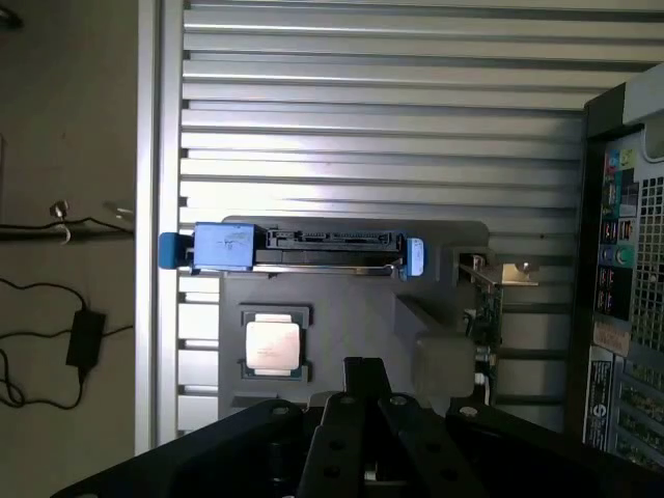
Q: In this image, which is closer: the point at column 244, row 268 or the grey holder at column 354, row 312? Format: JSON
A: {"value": "point at column 244, row 268"}
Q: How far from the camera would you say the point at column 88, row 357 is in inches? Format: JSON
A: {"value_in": 47.4}
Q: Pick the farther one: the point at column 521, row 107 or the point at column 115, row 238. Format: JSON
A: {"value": "point at column 115, row 238"}
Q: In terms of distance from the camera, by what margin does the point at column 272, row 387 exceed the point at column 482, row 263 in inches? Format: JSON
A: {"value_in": 2.3}
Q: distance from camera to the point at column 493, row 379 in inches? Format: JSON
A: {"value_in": 10.1}
